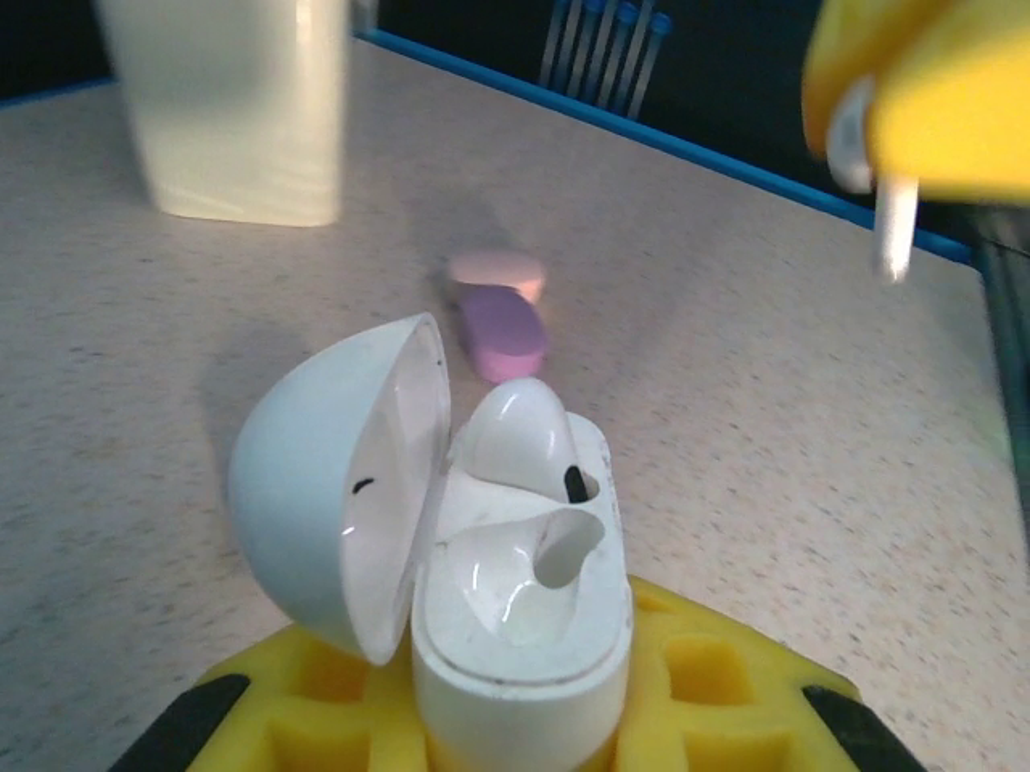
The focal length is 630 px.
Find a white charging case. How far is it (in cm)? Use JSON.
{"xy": [374, 523], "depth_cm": 5.5}
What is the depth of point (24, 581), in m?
0.217
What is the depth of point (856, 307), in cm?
45.7
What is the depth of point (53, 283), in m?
0.327
